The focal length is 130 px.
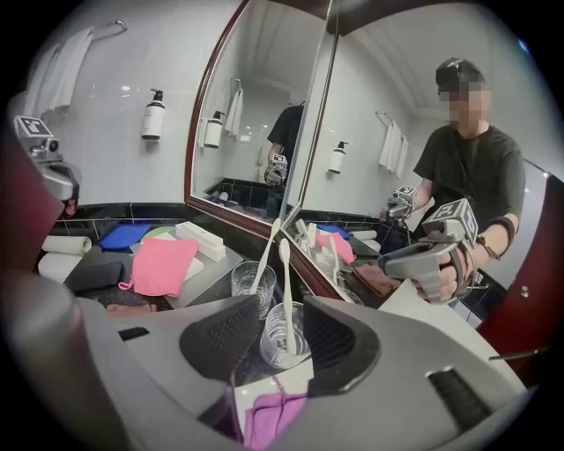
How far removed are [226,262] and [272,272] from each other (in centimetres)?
13.8

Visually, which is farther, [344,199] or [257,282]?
[344,199]

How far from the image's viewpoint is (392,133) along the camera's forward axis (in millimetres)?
678

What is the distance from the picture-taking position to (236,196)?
5.296 ft

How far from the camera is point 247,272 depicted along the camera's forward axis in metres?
0.240

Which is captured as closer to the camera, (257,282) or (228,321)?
(228,321)

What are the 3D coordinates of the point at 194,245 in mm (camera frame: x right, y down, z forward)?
(-213, 39, 281)

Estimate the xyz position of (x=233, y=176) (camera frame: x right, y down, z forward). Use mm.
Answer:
(-607, -627, 1476)

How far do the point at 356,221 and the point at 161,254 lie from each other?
1162 millimetres

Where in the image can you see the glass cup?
(270,341)

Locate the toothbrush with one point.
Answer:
[285, 260]

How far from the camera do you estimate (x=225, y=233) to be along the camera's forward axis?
38.7cm

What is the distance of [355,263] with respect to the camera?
0.472m

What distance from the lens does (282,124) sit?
0.669 m

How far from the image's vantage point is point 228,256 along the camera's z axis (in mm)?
322

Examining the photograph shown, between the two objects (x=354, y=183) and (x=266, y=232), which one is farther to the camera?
(x=354, y=183)

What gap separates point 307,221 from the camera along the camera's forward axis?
2.477 ft

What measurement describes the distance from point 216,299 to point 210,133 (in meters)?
0.596

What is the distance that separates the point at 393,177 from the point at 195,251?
153.1cm
